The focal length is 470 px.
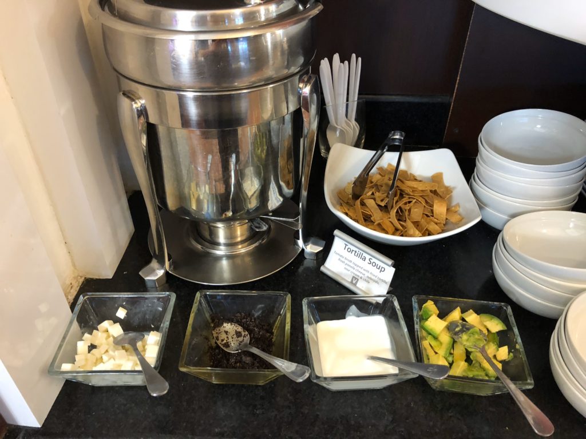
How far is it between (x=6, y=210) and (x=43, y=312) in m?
0.13

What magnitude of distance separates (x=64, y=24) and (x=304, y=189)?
1.19ft

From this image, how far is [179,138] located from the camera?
1.81ft

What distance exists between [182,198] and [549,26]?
48cm

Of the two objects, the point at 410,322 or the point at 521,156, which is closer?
the point at 410,322

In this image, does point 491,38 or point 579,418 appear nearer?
point 579,418

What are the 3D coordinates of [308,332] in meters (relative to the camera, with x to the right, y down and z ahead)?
(0.02, 0.14, 0.58)

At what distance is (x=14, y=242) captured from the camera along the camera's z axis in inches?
18.8

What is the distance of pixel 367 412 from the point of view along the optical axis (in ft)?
1.77

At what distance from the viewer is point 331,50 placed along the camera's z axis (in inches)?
35.2

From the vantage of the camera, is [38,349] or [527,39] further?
[527,39]

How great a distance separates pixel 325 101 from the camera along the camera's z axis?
0.87m

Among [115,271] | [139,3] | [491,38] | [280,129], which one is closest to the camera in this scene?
[139,3]

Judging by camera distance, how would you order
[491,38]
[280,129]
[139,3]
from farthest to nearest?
1. [491,38]
2. [280,129]
3. [139,3]

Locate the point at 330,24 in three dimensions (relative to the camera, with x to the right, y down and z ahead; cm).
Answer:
(7, -36, 86)

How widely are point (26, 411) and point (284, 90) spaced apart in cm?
45

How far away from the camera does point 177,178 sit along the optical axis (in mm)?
591

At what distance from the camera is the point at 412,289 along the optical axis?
0.69 m

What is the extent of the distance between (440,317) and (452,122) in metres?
0.48

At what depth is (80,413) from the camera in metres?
0.54

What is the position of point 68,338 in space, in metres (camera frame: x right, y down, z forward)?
(-0.27, 0.14, 0.56)

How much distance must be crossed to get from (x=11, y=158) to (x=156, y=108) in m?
0.18

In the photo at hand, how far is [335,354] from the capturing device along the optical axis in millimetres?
570
